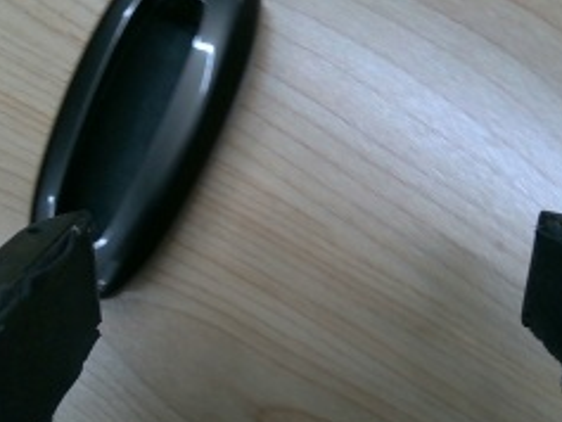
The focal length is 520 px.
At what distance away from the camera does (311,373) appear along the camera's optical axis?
0.13 meters

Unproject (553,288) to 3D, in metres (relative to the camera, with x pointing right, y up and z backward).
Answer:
(0.045, -0.013, -0.086)

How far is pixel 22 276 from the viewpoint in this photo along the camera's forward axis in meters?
0.07

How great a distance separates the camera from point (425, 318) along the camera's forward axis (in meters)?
0.12

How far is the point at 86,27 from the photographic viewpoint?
14.0cm

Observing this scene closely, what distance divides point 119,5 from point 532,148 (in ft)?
0.34

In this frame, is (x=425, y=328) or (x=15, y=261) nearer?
(x=15, y=261)

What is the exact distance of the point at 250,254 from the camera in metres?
0.13

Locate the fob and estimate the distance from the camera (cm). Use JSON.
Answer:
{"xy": [150, 100], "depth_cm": 12.0}

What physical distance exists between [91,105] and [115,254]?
0.04 meters

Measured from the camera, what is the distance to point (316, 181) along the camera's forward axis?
0.427 feet

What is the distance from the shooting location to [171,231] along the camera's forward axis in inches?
5.25

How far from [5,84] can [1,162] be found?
0.88 inches

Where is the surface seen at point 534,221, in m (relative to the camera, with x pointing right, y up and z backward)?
(0.060, -0.003, -0.123)

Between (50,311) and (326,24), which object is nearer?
(50,311)

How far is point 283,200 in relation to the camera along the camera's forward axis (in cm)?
13.1
